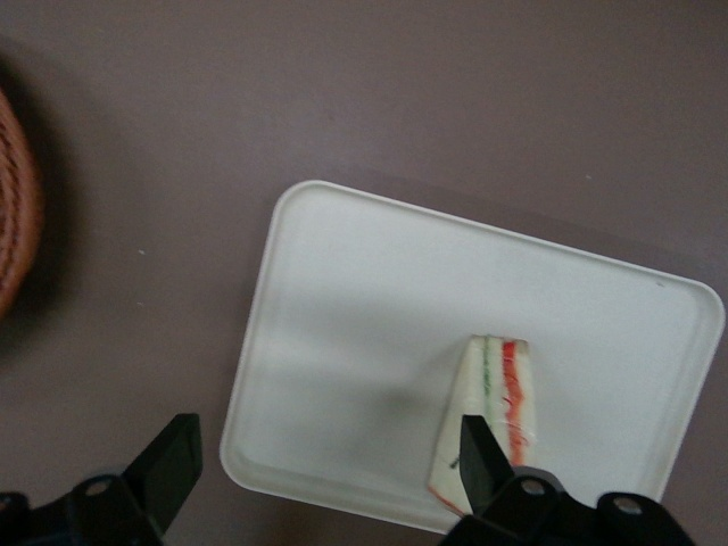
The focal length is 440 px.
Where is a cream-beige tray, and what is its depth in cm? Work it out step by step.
Pixel: (353, 319)
Edge pixels: (247, 325), (681, 439)
Size in pixels = √((681 - 247)² + (439 - 325)²) = 449 px
Real size ≈ 38.5 cm
Distance from the camera = focal length × real size / size in pixels = 440 × 38.5 / 449 = 37.7 cm
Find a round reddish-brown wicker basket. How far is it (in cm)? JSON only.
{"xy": [15, 206], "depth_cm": 30.3}
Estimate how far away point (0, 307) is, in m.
0.307
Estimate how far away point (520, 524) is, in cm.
8.9
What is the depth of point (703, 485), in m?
0.391
